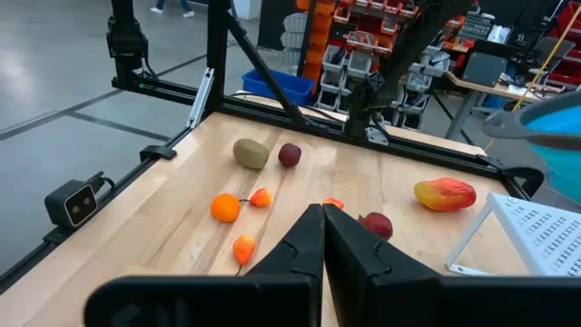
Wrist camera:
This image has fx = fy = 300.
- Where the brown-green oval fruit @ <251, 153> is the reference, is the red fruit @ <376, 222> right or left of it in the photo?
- right
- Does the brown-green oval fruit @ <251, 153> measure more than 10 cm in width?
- no
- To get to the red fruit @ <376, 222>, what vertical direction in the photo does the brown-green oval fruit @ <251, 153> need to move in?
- down
